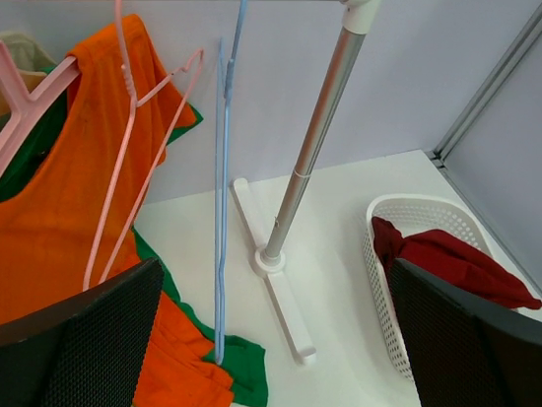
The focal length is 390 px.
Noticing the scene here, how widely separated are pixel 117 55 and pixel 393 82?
0.518 meters

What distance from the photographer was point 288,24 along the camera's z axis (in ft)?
1.765

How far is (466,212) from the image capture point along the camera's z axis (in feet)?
2.411

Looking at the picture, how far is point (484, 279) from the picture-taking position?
56.4 centimetres

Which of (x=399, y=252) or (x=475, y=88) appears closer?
(x=399, y=252)

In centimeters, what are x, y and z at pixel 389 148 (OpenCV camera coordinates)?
(28.2, -13.0, 90.8)

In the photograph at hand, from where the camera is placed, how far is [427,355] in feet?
0.368

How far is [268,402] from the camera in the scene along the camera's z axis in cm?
54.2

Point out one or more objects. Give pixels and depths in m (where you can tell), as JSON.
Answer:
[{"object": "thin light-pink hanger", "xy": [119, 18]}, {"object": "hanging clothes", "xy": [249, 375], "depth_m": 0.554}, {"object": "pale blue hanger", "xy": [222, 177]}, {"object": "thick pink hanger", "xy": [26, 114]}]

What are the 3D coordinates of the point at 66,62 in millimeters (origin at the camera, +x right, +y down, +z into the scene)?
(-165, -114, 318)

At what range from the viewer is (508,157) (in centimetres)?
85.3

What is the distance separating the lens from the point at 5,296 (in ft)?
0.949

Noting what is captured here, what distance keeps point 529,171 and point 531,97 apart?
0.157 meters

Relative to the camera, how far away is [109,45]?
0.365 meters

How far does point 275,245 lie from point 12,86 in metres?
0.423

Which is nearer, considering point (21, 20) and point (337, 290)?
point (21, 20)

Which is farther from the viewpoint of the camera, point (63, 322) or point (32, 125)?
point (32, 125)

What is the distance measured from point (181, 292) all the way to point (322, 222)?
1.007 feet
